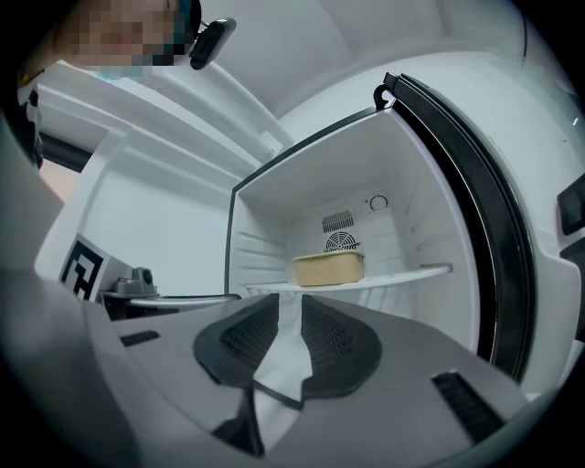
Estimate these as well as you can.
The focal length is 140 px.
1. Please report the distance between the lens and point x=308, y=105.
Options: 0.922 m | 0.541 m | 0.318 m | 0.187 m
0.922 m
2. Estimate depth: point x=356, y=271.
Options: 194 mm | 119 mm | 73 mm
194 mm
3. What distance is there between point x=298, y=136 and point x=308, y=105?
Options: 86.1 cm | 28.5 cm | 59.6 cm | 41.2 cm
41.2 cm
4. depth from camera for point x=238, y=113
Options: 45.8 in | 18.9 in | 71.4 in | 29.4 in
29.4 in
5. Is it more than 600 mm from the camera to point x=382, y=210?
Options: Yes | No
No
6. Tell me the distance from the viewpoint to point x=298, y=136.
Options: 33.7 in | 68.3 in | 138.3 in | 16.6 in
33.7 in
